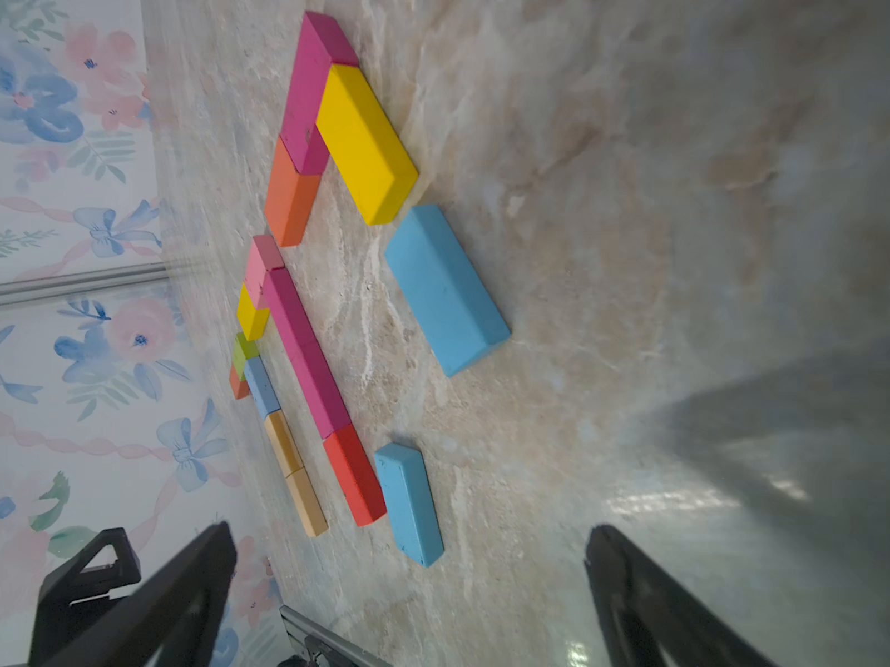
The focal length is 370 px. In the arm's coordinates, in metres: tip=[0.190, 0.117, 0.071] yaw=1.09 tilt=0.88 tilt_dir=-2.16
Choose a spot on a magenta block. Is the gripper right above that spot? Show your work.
Magenta block: at (324, 49)
Going straight down, the gripper lands at: (558, 441)
Gap right in the image ≈ -0.119 m
Gap up in the image ≈ 0.129 m
Image right, in the arm's axes = (cos(yaw), sin(yaw)) = (cos(1.09), sin(1.09)) = (0.462, 0.887)
Image up, in the arm's axes = (-sin(yaw), cos(yaw)) = (-0.887, 0.462)
Move = gap right × image right + gap up × image up = -0.119 × (0.462, 0.887) + 0.129 × (-0.887, 0.462) = (-0.169, -0.046) m
New position = tip + move = (0.190, 0.117) + (-0.169, -0.046) = (0.021, 0.071) m
Distance to move = √((-0.169)² + (-0.046)²) = 0.175 m
Lined up (within 0.02 m)? 0.175 ≥ 0.02, so no
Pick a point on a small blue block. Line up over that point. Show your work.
Small blue block: at (257, 376)
Going straight down, the gripper lands at: (558, 441)
Gap right in the image ≈ -0.319 m
Gap up in the image ≈ -0.099 m (measured in the arm's xy plane; from this camera angle, the point appears above the landing spot)
Image right, in the arm's axes = (cos(yaw), sin(yaw)) = (cos(1.09), sin(1.09)) = (0.462, 0.887)
Image up, in the arm's axes = (-sin(yaw), cos(yaw)) = (-0.887, 0.462)
Move = gap right × image right + gap up × image up = -0.319 × (0.462, 0.887) + (-0.099) × (-0.887, 0.462) = (-0.060, -0.329) m
New position = tip + move = (0.190, 0.117) + (-0.060, -0.329) = (0.130, -0.212) m
Distance to move = √((-0.060)² + (-0.329)²) = 0.334 m
Lined up before the move (within 0.02 m)? 0.334 ≥ 0.02, so no
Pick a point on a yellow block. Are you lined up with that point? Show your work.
Yellow block: at (379, 172)
Going straight down, the gripper lands at: (558, 441)
Gap right in the image ≈ -0.082 m
Gap up in the image ≈ 0.084 m
Image right, in the arm's axes = (cos(yaw), sin(yaw)) = (cos(1.09), sin(1.09)) = (0.462, 0.887)
Image up, in the arm's axes = (-sin(yaw), cos(yaw)) = (-0.887, 0.462)
Move = gap right × image right + gap up × image up = -0.082 × (0.462, 0.887) + 0.084 × (-0.887, 0.462) = (-0.112, -0.034) m
New position = tip + move = (0.190, 0.117) + (-0.112, -0.034) = (0.078, 0.083) m
Distance to move = √((-0.112)² + (-0.034)²) = 0.117 m
Lined up (within 0.02 m)? 0.117 ≥ 0.02, so no
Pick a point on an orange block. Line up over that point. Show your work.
Orange block: at (293, 188)
Going straight down, the gripper lands at: (558, 441)
Gap right in the image ≈ -0.167 m
Gap up in the image ≈ 0.075 m
Image right, in the arm's axes = (cos(yaw), sin(yaw)) = (cos(1.09), sin(1.09)) = (0.462, 0.887)
Image up, in the arm's axes = (-sin(yaw), cos(yaw)) = (-0.887, 0.462)
Move = gap right × image right + gap up × image up = -0.167 × (0.462, 0.887) + 0.075 × (-0.887, 0.462) = (-0.144, -0.113) m
New position = tip + move = (0.190, 0.117) + (-0.144, -0.113) = (0.046, 0.004) m
Distance to move = √((-0.144)² + (-0.113)²) = 0.183 m
Lined up before the move (within 0.02 m)? 0.183 ≥ 0.02, so no
